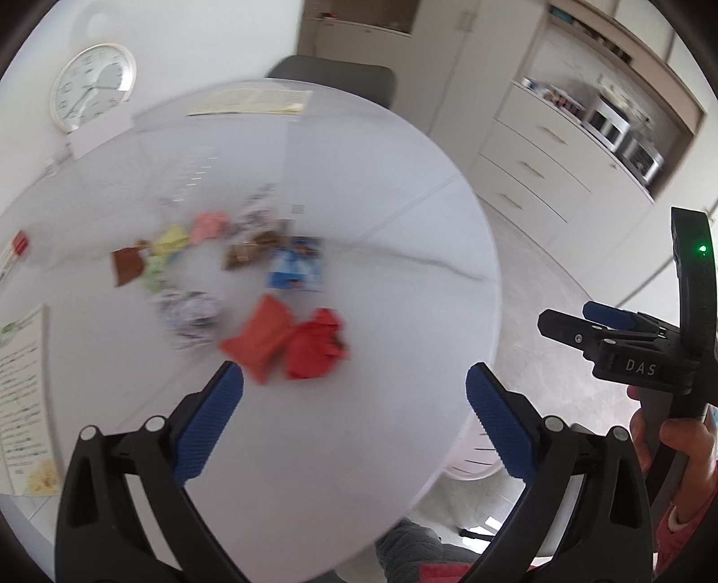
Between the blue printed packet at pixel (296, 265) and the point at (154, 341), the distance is 17.9 cm.
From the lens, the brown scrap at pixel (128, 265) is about 26.0 cm away.
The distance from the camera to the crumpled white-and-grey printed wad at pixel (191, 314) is 22.1 cm.
